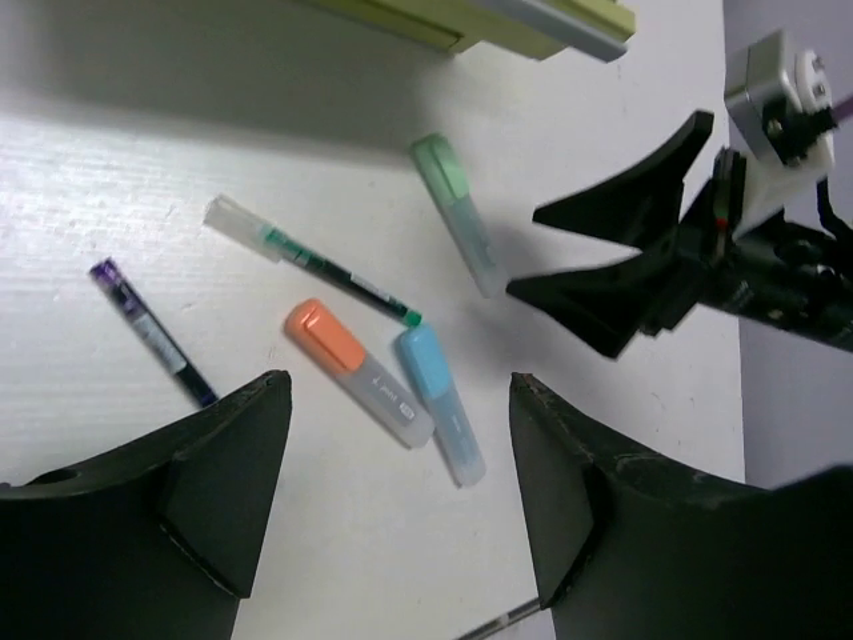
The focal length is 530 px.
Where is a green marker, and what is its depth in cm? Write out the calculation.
Location: (457, 214)
Opposite edges: (424, 137), (501, 292)
Size in pixels = √((501 - 424)² + (292 - 137)²) = 173 px
True size ≈ 12.5 cm
Depth = focal length × true size / size in pixels = 530 × 12.5 / 173 = 38.3 cm
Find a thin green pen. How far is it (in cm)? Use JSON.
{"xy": [313, 262], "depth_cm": 29.1}
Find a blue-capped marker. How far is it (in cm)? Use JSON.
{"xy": [440, 420], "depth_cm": 34.2}
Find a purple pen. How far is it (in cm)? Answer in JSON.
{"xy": [159, 339], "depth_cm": 23.9}
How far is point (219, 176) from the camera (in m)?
0.266
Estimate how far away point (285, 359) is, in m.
0.286
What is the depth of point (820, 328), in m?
0.274
